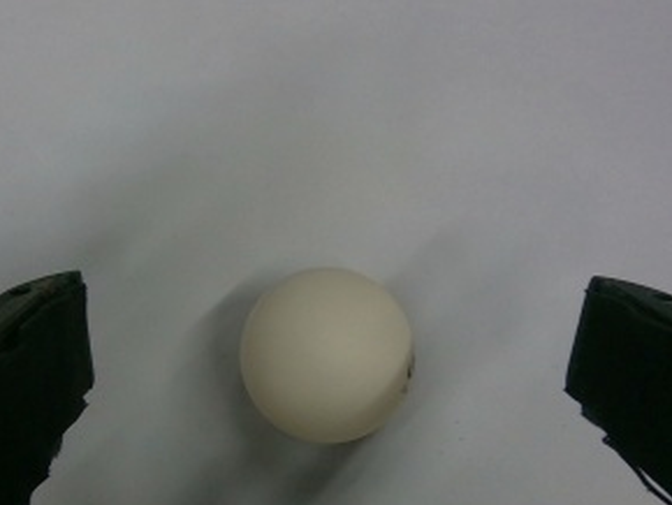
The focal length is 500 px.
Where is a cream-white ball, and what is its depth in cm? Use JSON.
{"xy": [325, 353], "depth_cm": 10.1}
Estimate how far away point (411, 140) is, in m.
0.16
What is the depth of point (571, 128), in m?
0.17
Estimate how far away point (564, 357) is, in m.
0.14
